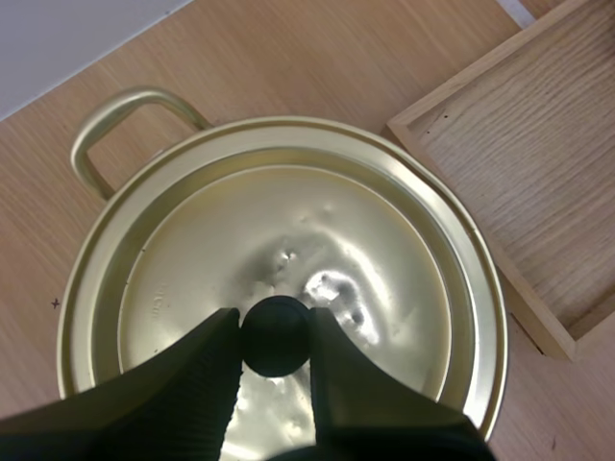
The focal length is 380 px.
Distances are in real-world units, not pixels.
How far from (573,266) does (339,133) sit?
16.3 centimetres

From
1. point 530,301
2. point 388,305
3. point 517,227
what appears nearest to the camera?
point 388,305

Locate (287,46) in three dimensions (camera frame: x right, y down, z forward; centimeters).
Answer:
(-1.7, -11.8, 24.0)

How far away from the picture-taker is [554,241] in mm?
215

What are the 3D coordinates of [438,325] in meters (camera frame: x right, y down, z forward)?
(0.049, 0.038, 0.147)

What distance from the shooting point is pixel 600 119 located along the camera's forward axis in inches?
8.90

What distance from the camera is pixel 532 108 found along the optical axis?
22.7cm

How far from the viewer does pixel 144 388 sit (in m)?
0.069

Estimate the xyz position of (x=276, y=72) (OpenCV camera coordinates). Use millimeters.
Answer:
(-24, -100, 238)

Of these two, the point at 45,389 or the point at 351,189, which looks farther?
the point at 45,389

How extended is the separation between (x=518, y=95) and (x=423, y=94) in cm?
5.7

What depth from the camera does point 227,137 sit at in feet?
0.499

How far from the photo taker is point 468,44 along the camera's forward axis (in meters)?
0.242

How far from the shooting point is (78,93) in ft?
0.767

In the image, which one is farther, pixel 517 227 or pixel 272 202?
pixel 517 227

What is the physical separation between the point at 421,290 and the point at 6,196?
245 mm

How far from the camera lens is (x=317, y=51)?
0.788ft

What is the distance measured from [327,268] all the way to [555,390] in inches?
6.55

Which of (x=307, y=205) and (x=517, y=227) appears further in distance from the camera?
(x=517, y=227)

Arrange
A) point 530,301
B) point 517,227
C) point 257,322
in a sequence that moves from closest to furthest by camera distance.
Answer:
1. point 257,322
2. point 530,301
3. point 517,227

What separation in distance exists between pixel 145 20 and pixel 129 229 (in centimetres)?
16.5

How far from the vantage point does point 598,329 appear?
0.193 m

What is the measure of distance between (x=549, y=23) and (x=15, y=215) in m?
0.337
